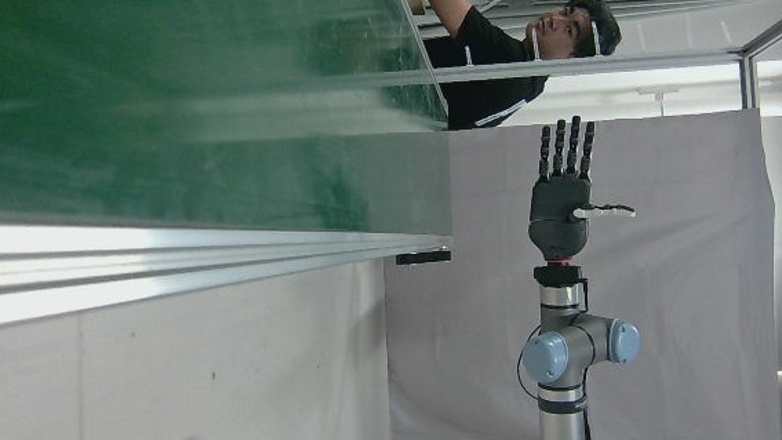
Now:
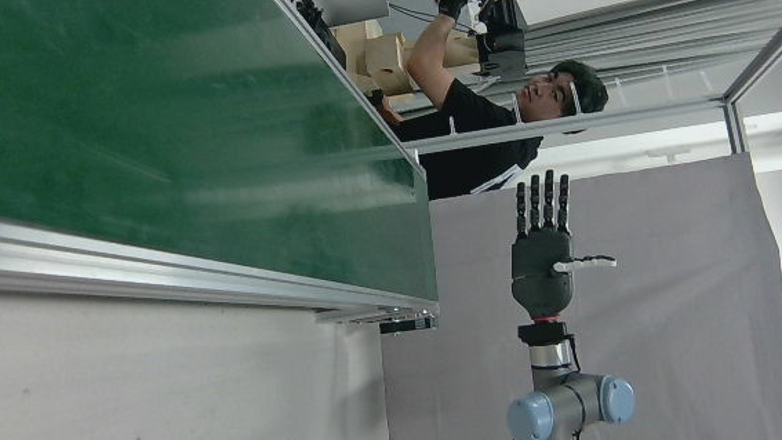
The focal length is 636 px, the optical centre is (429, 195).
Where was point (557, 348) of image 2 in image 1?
[568, 289]
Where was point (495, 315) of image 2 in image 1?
[498, 248]
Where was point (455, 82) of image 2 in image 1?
[472, 9]
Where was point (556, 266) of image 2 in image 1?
[576, 212]
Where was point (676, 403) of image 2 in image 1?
[662, 341]
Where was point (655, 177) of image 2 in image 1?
[666, 126]
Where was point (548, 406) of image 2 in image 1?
[563, 345]
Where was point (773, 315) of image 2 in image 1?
[761, 267]
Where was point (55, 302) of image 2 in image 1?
hidden
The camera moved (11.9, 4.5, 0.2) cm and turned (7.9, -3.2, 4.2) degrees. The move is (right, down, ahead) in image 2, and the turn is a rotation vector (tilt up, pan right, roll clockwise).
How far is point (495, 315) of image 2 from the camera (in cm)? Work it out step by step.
Match in image 1: (498, 248)
Lens distortion: small
Corrected for the turn = (498, 248) rotated by (-7.9, 3.2, -4.2) degrees = (543, 332)
Parallax in x = 543 - 495 = 48 px
Pixels from centre = 543 - 429 = 114 px
Depth = (focal length * move right - pixels from centre * move ahead) / parallax = (636 * 11.9 - 114 * 0.2) / 48 = (7568.4 - 22.8) / 48 = 7545.6 / 48 = 157.2 cm
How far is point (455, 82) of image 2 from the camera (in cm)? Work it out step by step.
Match in image 1: (472, 9)
Lens distortion: small
Corrected for the turn = (472, 9) rotated by (-7.9, 3.2, -4.2) degrees = (496, 97)
Parallax in x = 496 - 455 = 41 px
Pixels from centre = 496 - 429 = 67 px
Depth = (focal length * move right - pixels from centre * move ahead) / parallax = (636 * 11.9 - 67 * 0.2) / 41 = (7568.4 - 13.4) / 41 = 7555 / 41 = 184.3 cm
